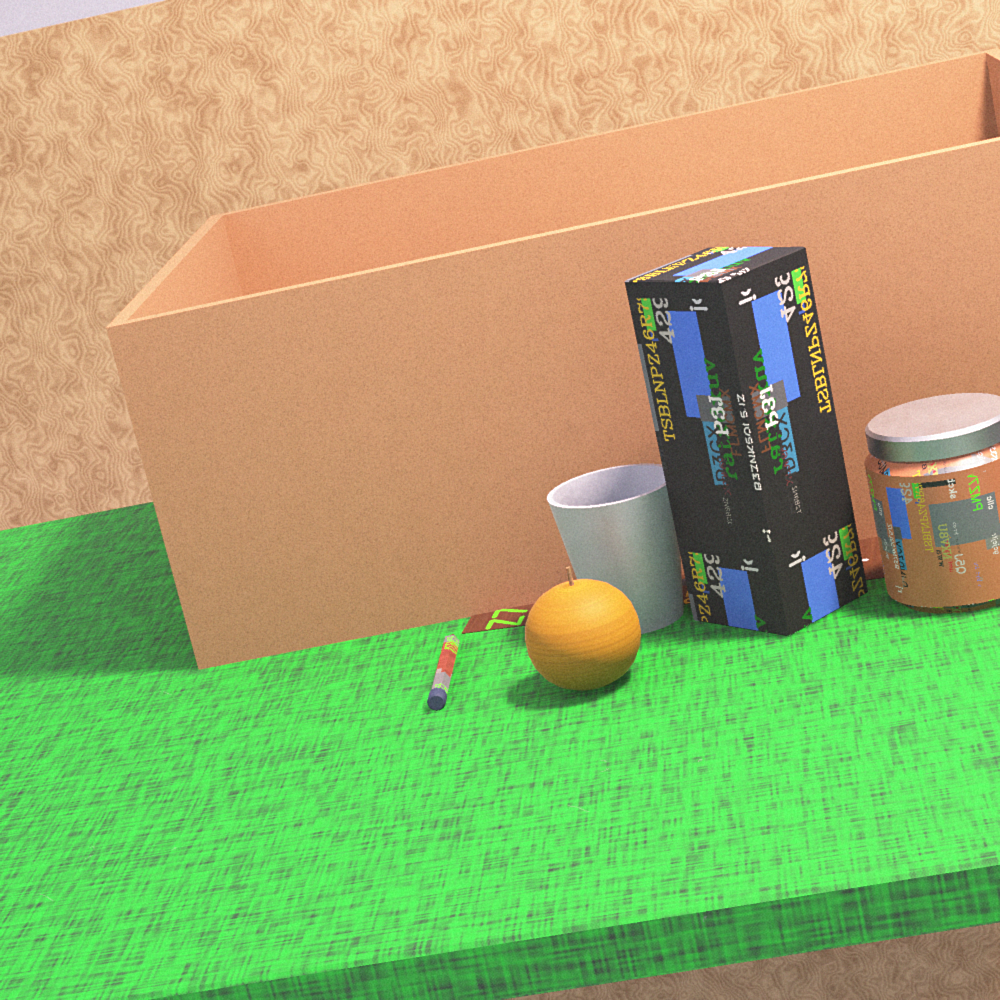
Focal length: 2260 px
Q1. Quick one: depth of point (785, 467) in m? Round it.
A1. 1.2 meters

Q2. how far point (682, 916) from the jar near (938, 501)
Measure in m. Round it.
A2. 0.3 meters

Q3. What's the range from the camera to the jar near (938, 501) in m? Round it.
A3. 1.2 meters

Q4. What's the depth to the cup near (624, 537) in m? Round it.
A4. 1.3 meters

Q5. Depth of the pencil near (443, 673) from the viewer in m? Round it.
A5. 1.3 meters

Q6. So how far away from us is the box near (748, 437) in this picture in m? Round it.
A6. 1.2 meters

